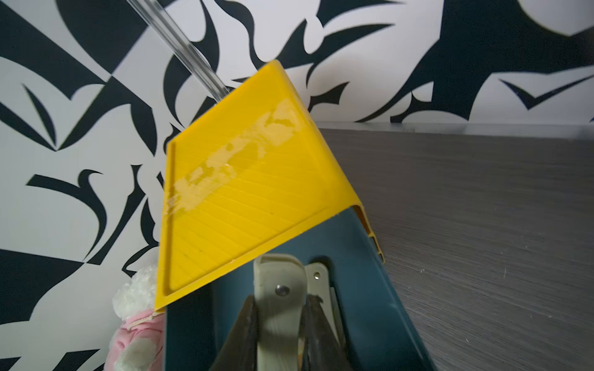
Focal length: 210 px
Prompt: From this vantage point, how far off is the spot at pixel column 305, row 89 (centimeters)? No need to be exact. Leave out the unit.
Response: 44

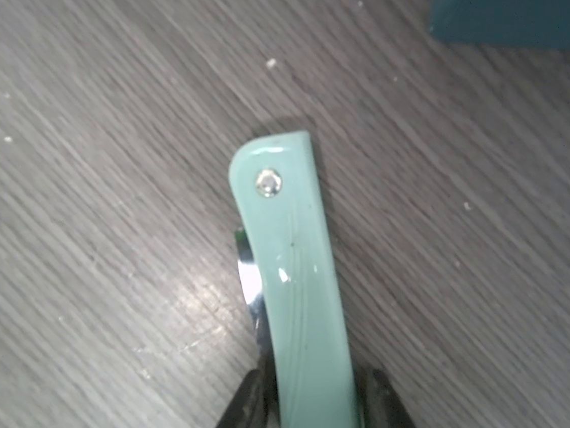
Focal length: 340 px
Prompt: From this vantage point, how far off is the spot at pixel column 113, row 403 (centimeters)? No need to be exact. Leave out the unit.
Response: 10

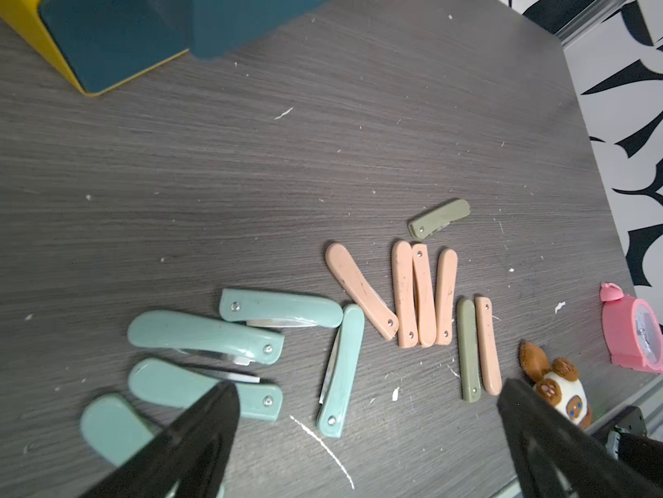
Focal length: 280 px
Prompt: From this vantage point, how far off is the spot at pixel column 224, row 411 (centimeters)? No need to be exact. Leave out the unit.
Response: 10

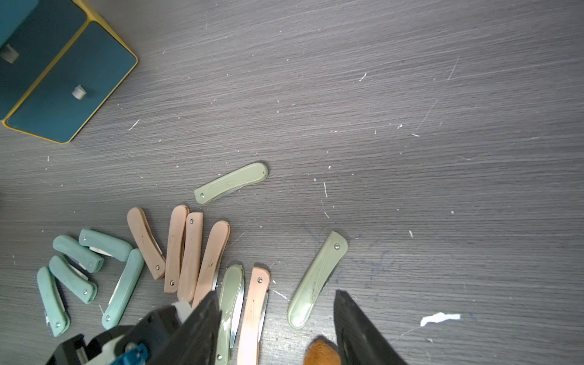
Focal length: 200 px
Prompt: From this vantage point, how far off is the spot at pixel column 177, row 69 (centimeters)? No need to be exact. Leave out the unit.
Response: 33

